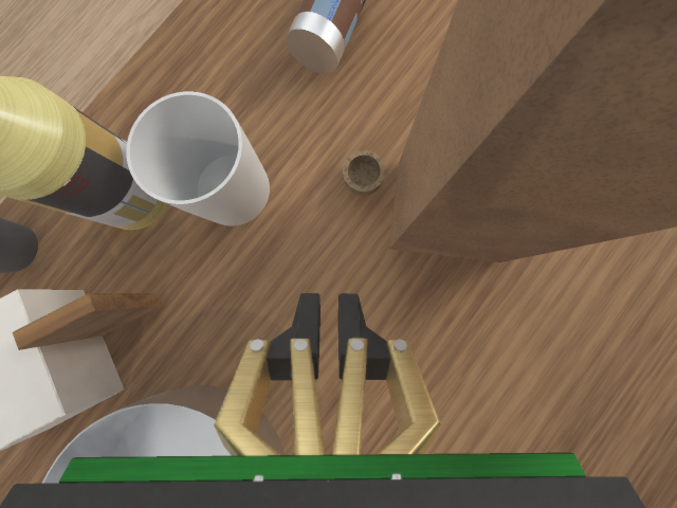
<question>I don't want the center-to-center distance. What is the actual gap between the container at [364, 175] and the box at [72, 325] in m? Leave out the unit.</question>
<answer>0.179</answer>
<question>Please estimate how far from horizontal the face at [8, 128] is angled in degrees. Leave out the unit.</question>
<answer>57</answer>
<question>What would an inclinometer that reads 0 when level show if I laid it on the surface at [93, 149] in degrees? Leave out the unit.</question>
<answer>90</answer>
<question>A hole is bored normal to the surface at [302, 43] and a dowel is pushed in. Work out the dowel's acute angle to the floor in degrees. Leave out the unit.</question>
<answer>0</answer>
